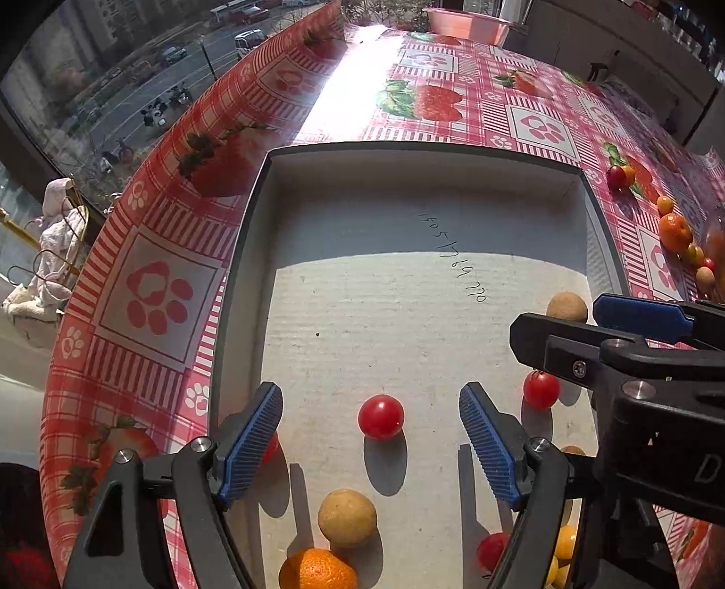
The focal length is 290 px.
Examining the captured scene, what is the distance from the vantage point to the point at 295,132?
0.215m

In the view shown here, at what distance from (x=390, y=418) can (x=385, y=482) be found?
36 mm

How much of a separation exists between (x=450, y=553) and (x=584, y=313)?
0.140 metres

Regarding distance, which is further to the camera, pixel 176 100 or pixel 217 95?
pixel 176 100

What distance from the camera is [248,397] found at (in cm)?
13.5

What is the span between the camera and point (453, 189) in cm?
17.3

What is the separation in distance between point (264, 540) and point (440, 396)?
4.78 inches

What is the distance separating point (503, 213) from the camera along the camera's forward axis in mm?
166

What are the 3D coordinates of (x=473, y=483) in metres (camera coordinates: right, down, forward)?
(0.053, 0.091, 0.112)

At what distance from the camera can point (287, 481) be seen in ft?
0.388

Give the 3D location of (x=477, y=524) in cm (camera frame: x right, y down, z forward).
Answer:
(5.6, 11.3, 10.3)

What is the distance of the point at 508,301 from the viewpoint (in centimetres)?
14.5

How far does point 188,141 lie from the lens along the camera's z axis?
159 mm

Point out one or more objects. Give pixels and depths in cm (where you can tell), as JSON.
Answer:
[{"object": "pink basin", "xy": [466, 23]}, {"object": "shallow grey cardboard tray", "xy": [254, 250], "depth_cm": 14.9}, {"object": "tan longan", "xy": [347, 517], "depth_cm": 9.3}]

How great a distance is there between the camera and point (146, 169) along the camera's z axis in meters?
0.130

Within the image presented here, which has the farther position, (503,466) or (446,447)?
(446,447)

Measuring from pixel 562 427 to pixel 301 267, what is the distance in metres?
0.170

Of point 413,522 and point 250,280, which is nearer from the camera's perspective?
point 413,522
